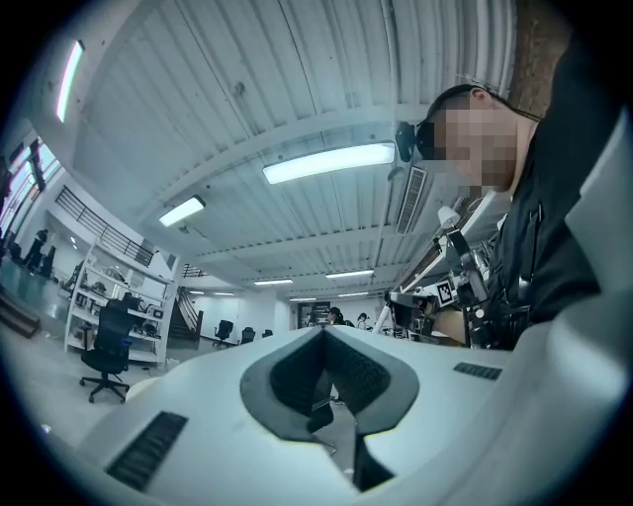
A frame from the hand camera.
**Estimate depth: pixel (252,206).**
From where the picture was taken, pixel (252,206) is about 7.0 ft away.

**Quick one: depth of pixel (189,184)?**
In this image, the depth of pixel (189,184) is roughly 4.7 ft.

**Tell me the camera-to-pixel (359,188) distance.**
From the viewpoint of this photo, pixel (359,188) is 6.2 ft away.

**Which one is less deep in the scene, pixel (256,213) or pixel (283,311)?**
Weighing pixel (256,213) against pixel (283,311) for camera distance, the nearer is pixel (256,213).

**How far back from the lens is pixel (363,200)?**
Seen from the camera, pixel (363,200) lies at a depth of 6.8 ft.

